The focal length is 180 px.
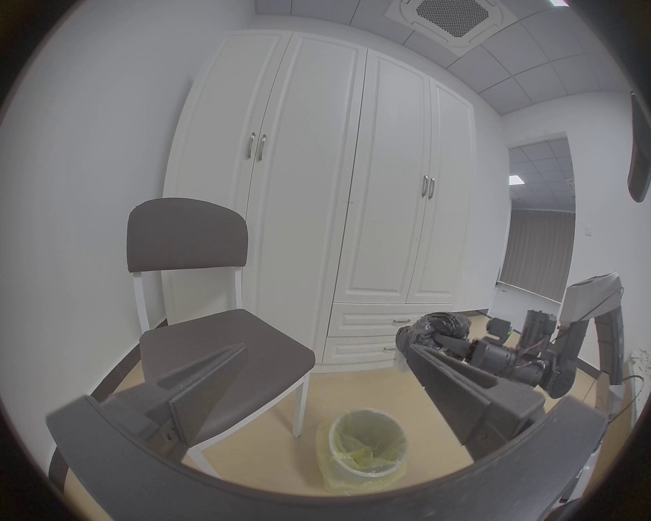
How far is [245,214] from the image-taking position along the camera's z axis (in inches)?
25.18

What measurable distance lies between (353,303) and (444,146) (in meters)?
0.964

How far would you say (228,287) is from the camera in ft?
2.234

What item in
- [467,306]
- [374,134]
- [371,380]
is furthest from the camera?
[467,306]

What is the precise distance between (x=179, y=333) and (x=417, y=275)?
39.73 inches

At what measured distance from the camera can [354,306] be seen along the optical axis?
80.6cm

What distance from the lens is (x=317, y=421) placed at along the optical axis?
22.71 inches

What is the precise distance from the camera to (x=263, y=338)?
46.2cm

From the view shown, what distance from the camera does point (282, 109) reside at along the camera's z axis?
0.572 metres

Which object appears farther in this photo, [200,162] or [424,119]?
[424,119]

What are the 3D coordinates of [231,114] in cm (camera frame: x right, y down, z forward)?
(-38.5, -60.4, 53.7)

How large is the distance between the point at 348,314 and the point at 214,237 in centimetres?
64.4

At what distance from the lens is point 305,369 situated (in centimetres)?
38.3

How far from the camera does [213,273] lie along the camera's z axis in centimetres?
65.7

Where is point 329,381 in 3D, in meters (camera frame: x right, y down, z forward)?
(0.024, 0.635, 0.822)

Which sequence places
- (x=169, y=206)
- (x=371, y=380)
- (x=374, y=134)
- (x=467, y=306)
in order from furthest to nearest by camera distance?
(x=467, y=306) > (x=371, y=380) > (x=374, y=134) > (x=169, y=206)

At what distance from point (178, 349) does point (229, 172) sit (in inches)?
24.58

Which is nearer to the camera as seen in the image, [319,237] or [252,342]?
[252,342]

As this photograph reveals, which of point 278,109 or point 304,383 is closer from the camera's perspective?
point 304,383

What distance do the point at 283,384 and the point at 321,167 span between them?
2.384ft

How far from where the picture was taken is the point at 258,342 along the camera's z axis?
0.437 meters

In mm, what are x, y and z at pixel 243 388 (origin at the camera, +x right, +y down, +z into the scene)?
(-161, 250, 280)

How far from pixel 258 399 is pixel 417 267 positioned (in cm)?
85.9
